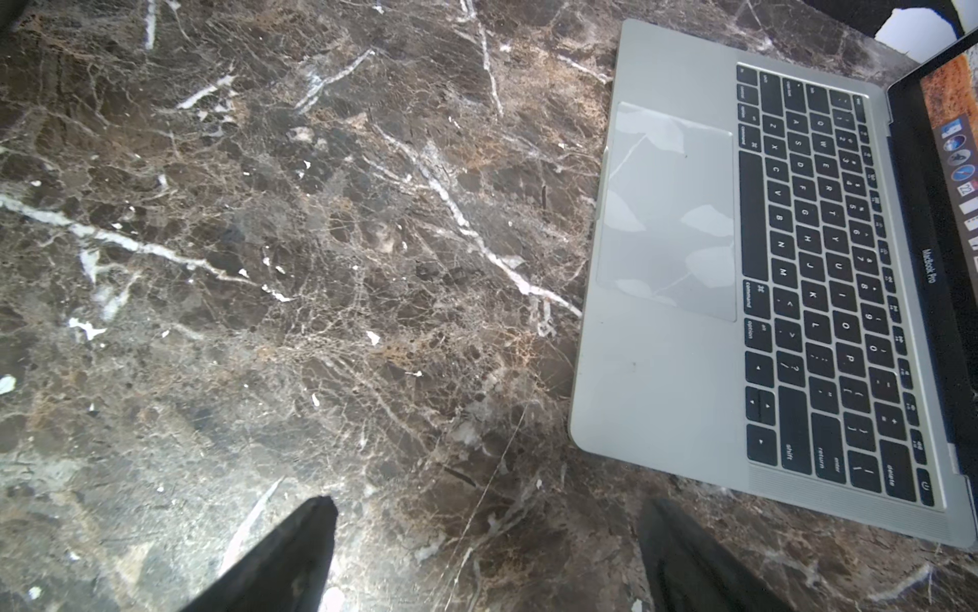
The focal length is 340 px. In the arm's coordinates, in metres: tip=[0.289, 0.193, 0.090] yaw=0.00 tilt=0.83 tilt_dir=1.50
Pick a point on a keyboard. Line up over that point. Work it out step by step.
Keyboard: at (830, 402)
Where the gripper would land: (474, 486)
Gap right in the image ~ 0.197 m
Gap up in the image ~ 0.040 m
Image right, in the arm's axes = (cos(yaw), sin(yaw)) = (cos(0.00), sin(0.00)) = (1.000, 0.000)
Image up, in the arm's axes = (-sin(yaw), cos(yaw)) = (0.000, 1.000)
Move = gap right * image right + gap up * image up = 0.197 * (1.000, 0.000) + 0.040 * (0.000, 1.000) = (0.197, 0.040) m
Goal = tip + move = (0.289, 0.193) + (0.197, 0.040) = (0.486, 0.233) m
Length of the move = sqrt(0.197**2 + 0.040**2) = 0.201 m
Lined up before moving (within 0.02 m)? 0.201 >= 0.02, so no
